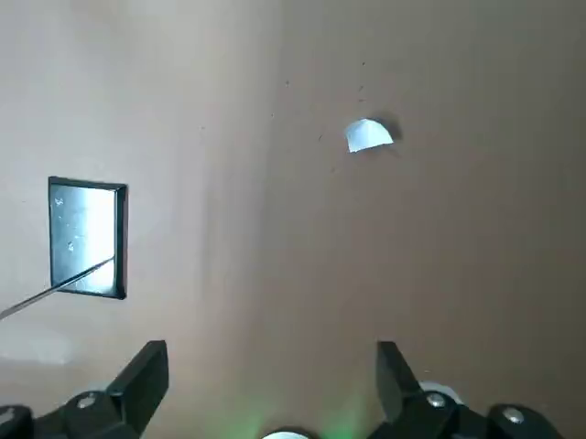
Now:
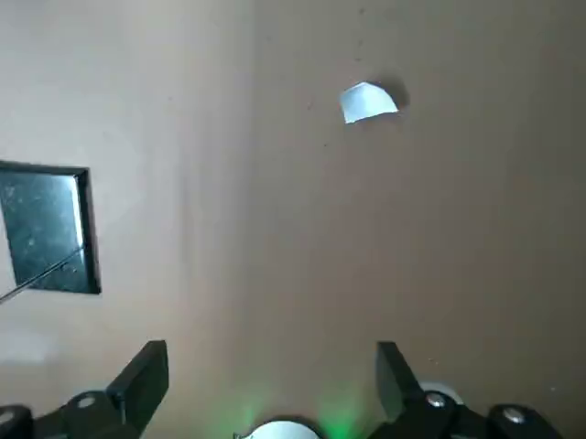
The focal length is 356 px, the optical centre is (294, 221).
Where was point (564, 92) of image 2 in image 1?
[533, 132]
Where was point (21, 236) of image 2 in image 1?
[62, 243]
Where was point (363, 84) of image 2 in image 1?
[364, 120]
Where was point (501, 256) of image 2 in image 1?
[488, 273]
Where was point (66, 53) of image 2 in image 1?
[120, 89]
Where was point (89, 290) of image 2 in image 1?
[115, 294]
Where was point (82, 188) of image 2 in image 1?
[120, 202]
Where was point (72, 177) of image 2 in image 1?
[112, 192]
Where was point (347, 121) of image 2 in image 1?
[351, 150]
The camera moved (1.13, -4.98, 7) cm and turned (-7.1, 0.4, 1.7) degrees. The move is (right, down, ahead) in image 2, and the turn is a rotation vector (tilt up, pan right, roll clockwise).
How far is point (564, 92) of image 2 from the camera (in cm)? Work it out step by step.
Same point in image 1: (533, 132)
Lens distortion: small
Without the rotation = (533, 132) rotated by (7.1, -0.4, -1.7) degrees = (536, 77)
Shift in x = 536 - 564 = -28 px
Pixels from centre = 536 - 294 = 242 px
Depth = (focal length * move right - pixels from centre * move ahead) / shift = (356 * 1.13 - 242 * 7) / (-28) = (402.28 - 1694) / (-28) = -1291.72 / (-28) = 46.1 cm
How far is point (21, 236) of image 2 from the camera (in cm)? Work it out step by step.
Same point in image 1: (62, 243)
Lens distortion: small
Without the rotation = (62, 243) rotated by (7.1, -0.4, -1.7) degrees = (59, 206)
Shift in x = 59 - 21 = 38 px
Pixels from centre = 59 - 294 = -235 px
Depth = (focal length * move right - pixels from centre * move ahead) / shift = (356 * 1.13 - (-235) * 7) / 38 = (402.28 - (-1645)) / 38 = 2047.28 / 38 = 53.9 cm
